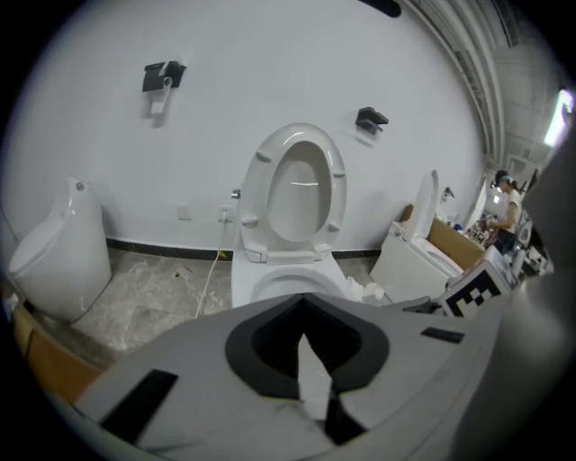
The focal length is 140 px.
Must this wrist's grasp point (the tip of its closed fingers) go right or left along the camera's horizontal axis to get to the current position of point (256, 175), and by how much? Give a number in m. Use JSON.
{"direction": "left", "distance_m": 0.116}

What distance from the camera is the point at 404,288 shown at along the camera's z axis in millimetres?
721

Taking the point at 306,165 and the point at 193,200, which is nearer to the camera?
the point at 306,165

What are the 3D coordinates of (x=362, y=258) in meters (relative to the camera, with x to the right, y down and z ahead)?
(0.658, 0.313, 1.249)

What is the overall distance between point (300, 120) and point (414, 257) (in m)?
1.027

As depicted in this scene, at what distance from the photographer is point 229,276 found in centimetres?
74.1

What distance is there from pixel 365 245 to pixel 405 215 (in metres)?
0.493

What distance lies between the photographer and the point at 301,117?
1.835ft

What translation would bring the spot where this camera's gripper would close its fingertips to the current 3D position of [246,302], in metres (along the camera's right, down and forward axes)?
(-0.128, 0.130, 0.182)

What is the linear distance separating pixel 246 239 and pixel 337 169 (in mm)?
369

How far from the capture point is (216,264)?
78.8 centimetres

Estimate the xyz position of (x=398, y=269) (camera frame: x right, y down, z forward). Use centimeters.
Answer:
(70.3, 29.1, 78.0)

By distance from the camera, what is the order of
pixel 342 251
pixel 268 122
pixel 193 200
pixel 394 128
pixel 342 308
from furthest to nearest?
1. pixel 342 251
2. pixel 394 128
3. pixel 193 200
4. pixel 268 122
5. pixel 342 308

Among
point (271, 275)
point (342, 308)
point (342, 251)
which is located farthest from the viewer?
point (342, 251)

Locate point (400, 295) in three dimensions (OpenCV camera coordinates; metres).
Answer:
(0.723, 0.473, 0.737)

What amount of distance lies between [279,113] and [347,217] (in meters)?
0.785

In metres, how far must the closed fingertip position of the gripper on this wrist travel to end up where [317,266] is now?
0.381

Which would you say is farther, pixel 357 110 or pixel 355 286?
pixel 355 286

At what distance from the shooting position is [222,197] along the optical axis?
65.9 cm

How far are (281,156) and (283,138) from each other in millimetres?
54

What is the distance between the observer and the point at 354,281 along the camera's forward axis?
939mm

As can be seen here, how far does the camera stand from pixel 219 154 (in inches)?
21.76

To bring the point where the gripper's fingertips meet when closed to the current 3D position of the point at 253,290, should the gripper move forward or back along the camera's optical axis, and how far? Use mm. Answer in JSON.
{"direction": "forward", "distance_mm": 225}

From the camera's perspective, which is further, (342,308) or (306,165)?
(306,165)

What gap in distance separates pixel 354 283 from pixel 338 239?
13.92 inches

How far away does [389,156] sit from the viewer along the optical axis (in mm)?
786

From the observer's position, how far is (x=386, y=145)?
0.740m
